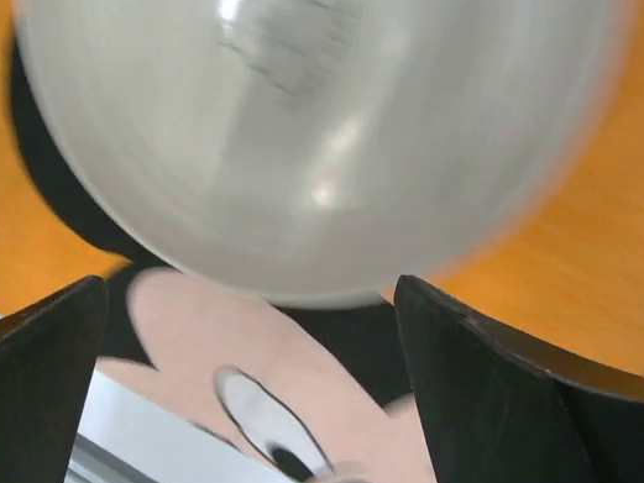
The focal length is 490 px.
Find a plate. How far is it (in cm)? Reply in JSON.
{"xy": [313, 106], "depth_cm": 18.3}
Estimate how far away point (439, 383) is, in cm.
11.5
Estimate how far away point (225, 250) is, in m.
0.206
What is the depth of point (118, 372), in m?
0.282
